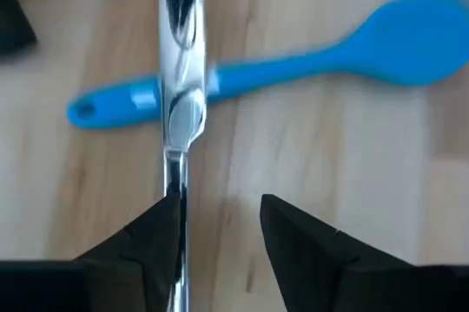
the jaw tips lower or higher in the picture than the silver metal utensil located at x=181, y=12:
Lower
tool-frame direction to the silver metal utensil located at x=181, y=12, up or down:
Up
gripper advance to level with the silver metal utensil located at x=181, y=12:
30 millimeters
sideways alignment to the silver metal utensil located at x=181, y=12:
Left by 16 millimeters
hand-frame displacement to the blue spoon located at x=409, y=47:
Right by 93 millimeters, then up by 58 millimeters, then forward by 50 millimeters
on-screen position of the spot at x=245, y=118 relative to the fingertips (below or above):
Above
